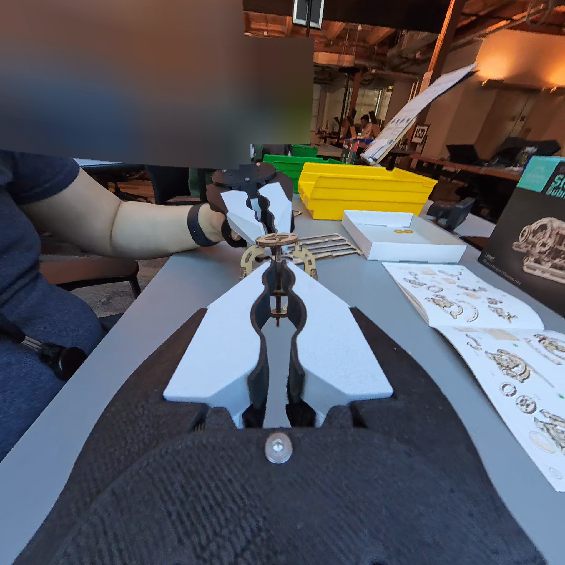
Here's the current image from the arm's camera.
Question: Say the depth of the point at (414, 352).
Answer: 0.244 m

Question: Say the depth of the point at (414, 323).
Answer: 0.282 m

Question: Say the depth of the point at (511, 360).
Answer: 0.229 m

Question: Say the depth of the point at (517, 347).
Answer: 0.242 m

Question: Say the depth of the point at (471, 7).
Answer: 4.588 m

Question: Say the depth of the point at (210, 414).
Answer: 0.059 m

